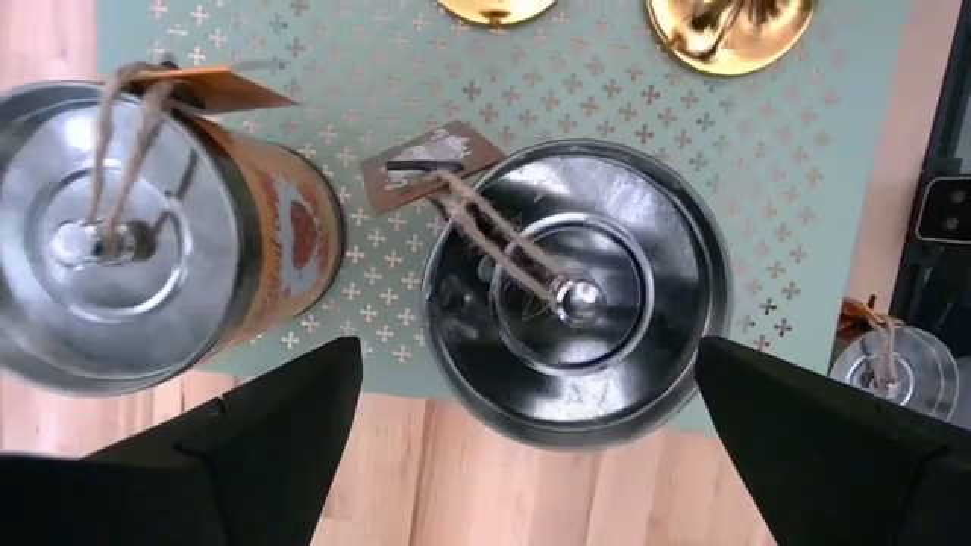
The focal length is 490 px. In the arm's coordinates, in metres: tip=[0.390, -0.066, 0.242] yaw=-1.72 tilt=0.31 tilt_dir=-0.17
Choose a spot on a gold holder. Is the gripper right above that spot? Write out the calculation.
Gold holder: at (725, 37)
Going straight down, the gripper lands at: (514, 313)
Offset right in the picture ≈ 0.082 m
Offset up in the picture ≈ 0.108 m
Picture right, in the arm's axes = (cos(yaw), sin(yaw)) = (cos(-1.72), sin(-1.72)) = (-0.149, -0.989)
Picture up, in the arm's axes = (-sin(yaw), cos(yaw)) = (0.989, -0.149)
Move = offset right · picture right + offset up · picture up = 0.082 · (-0.149, -0.989) + 0.108 · (0.989, -0.149) = (0.095, -0.097) m
New position = tip + move = (0.390, -0.066) + (0.095, -0.097) = (0.485, -0.163) m
Length of the move = √(0.095² + (-0.097)²) = 0.136 m
Lined up (within 0.02 m)? 0.136 ≥ 0.02, so no
